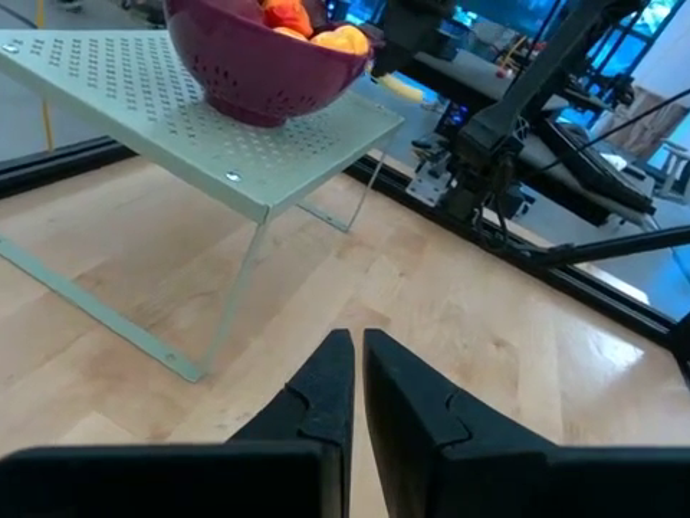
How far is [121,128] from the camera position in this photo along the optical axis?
0.26 m

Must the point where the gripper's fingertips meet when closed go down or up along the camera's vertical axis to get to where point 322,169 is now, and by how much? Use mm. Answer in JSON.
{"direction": "up", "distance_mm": 80}

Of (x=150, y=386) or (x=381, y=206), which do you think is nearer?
(x=150, y=386)

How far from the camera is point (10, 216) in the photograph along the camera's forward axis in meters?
0.37

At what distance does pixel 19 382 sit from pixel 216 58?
0.23 m

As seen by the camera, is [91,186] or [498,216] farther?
[498,216]

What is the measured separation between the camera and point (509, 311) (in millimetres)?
591

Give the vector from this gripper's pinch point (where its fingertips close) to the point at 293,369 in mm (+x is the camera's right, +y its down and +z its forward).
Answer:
(-43, 67, 258)

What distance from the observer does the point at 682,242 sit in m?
0.64

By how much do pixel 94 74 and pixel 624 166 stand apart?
1.32 metres

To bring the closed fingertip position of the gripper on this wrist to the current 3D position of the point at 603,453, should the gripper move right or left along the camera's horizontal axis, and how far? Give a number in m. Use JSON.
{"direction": "right", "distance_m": 0.018}

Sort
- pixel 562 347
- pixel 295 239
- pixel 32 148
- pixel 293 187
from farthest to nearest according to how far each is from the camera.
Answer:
pixel 32 148 → pixel 562 347 → pixel 295 239 → pixel 293 187

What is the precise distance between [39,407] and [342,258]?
337mm

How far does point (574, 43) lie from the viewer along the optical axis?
60.1 centimetres

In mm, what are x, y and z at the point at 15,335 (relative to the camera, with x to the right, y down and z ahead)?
(-217, 51, 288)

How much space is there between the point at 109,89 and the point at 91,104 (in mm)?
30

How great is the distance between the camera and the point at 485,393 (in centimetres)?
44.1

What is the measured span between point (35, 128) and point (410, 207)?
2.12 m

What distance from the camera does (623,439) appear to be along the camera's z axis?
473mm

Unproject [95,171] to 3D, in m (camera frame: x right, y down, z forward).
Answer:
(-0.262, -0.091, 0.469)

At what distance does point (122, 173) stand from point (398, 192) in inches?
15.77

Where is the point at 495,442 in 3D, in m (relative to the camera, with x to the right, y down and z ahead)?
(0.019, 0.023, 0.059)

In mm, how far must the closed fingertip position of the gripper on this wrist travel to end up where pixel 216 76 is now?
228

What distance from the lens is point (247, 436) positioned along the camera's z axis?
0.195ft

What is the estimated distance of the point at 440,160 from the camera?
822mm

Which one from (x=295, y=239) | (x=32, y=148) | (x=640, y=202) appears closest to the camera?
(x=295, y=239)

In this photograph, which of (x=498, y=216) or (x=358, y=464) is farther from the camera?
(x=498, y=216)
